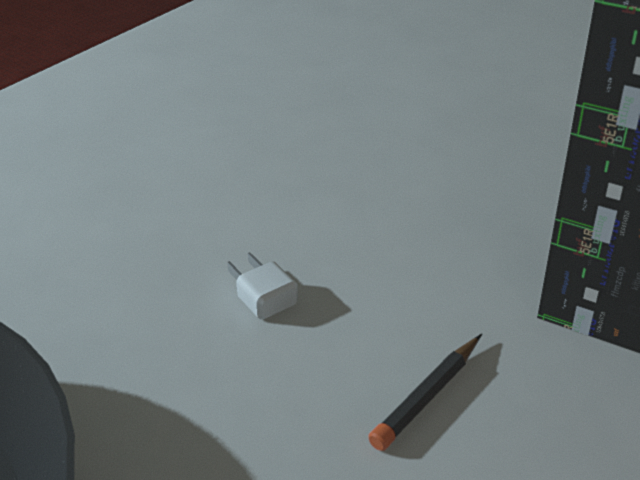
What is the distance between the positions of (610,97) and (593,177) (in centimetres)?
4.0

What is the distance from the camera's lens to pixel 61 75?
26.58 inches

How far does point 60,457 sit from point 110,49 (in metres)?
0.427

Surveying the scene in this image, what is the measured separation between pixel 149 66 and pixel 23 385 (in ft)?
1.150

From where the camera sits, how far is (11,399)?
39.6 cm

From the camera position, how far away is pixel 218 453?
40.2 centimetres

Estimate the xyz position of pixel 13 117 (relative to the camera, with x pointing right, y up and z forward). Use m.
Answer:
(-0.210, 0.084, 0.629)

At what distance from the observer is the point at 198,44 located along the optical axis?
2.333 feet

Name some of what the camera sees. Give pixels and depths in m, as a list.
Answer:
- plug (264, 287): 0.462 m

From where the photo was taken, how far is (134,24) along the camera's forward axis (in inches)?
105.71

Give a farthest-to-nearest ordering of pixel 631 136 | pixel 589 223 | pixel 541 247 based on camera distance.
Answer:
1. pixel 541 247
2. pixel 589 223
3. pixel 631 136

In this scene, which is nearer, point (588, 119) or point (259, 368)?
point (588, 119)

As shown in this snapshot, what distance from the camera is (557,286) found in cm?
44.7

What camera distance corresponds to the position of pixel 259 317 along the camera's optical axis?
46.4 cm

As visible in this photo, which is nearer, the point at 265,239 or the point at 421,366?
the point at 421,366

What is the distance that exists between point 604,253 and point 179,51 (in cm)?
39.8

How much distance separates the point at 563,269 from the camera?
1.440 feet

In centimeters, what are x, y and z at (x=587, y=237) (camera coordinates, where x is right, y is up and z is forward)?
(12.3, 0.1, 42.2)
